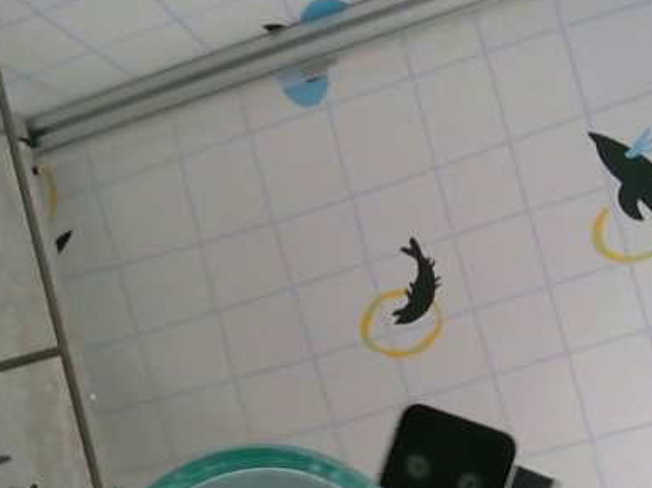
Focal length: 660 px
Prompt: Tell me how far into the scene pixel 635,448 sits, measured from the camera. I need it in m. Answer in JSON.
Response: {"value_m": 0.598}

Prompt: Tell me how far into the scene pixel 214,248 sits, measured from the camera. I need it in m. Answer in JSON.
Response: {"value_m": 0.683}

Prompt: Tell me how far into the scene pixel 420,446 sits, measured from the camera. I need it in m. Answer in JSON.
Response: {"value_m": 0.220}

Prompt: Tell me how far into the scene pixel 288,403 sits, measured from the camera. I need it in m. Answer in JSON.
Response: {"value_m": 0.658}

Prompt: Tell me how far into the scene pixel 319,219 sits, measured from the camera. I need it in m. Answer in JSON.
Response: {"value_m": 0.666}

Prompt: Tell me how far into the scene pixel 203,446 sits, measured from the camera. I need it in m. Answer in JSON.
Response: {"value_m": 0.670}

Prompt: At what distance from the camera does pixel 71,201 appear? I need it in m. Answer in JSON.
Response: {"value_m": 0.715}

